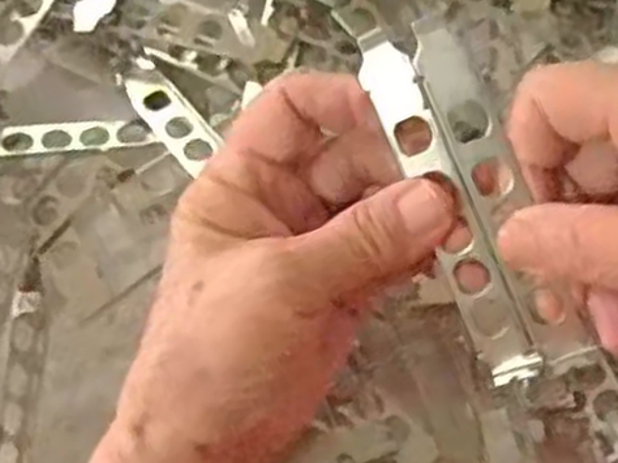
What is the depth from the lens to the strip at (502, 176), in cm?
30.7
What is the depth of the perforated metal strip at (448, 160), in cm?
31.2
